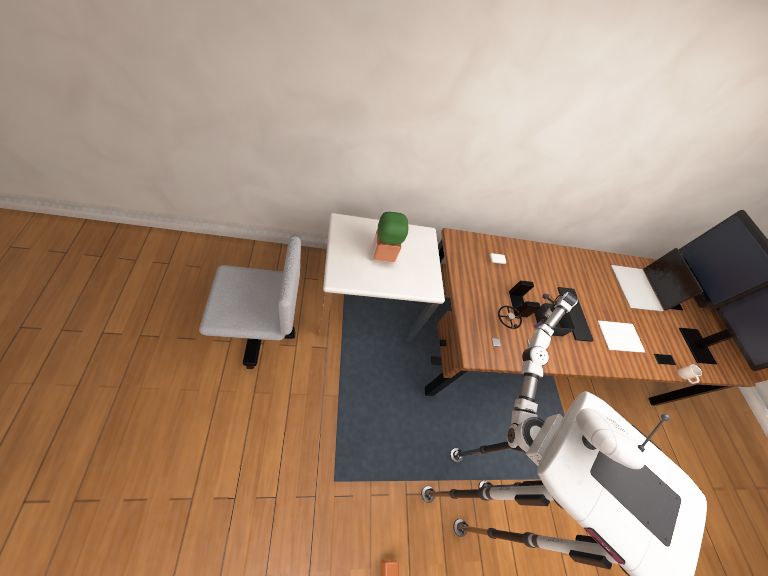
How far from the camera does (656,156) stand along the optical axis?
2386 mm

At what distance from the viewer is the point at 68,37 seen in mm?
1714

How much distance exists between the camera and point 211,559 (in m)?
1.86

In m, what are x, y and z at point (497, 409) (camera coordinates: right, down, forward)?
(0.914, 0.978, 2.684)

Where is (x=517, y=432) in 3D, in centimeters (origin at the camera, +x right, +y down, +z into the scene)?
(54.2, 58.7, 135.5)

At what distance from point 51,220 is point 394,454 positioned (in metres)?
3.25

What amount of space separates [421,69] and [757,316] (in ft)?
8.61

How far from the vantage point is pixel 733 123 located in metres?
2.18

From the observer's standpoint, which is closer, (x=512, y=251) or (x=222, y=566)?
(x=222, y=566)

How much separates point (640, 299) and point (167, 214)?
388.2cm

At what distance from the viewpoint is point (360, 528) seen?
2.08m

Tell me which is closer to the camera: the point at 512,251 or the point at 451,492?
the point at 451,492

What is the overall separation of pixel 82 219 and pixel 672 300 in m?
4.73

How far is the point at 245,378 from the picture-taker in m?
2.39

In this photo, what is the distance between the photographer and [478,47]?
5.849ft

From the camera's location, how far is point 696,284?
2.39 m

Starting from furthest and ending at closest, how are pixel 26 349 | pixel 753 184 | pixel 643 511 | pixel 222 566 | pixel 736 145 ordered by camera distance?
pixel 753 184, pixel 736 145, pixel 26 349, pixel 222 566, pixel 643 511

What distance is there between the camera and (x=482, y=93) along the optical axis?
1989 mm

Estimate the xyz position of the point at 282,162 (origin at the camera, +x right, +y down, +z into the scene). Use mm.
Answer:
(-724, -895, 2378)

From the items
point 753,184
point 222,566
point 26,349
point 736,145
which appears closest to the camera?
point 222,566

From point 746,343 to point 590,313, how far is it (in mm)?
927

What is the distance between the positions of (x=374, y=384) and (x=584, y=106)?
92.03 inches

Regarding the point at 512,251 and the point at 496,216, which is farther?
the point at 496,216
